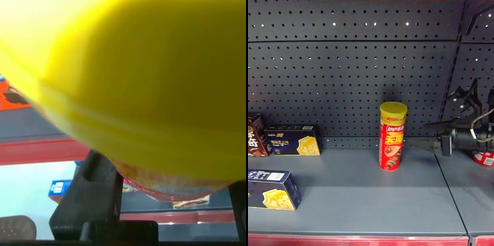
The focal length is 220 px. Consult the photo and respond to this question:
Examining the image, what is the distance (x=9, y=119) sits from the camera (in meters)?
0.405

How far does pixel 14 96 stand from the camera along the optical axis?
394 millimetres

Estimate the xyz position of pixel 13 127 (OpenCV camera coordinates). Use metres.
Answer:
(-0.176, 0.007, 0.390)

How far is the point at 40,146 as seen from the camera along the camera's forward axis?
14.26 inches

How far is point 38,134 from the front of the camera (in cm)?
36.6

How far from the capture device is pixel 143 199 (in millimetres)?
661

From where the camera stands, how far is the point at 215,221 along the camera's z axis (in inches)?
23.92

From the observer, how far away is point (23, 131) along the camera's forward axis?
378 millimetres

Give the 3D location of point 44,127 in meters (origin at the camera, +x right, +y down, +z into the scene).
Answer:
(-0.121, 0.008, 0.371)

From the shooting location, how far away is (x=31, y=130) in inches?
14.81

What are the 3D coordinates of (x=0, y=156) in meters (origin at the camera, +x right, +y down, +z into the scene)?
(-0.194, 0.053, 0.385)

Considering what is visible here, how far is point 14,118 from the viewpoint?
15.85 inches
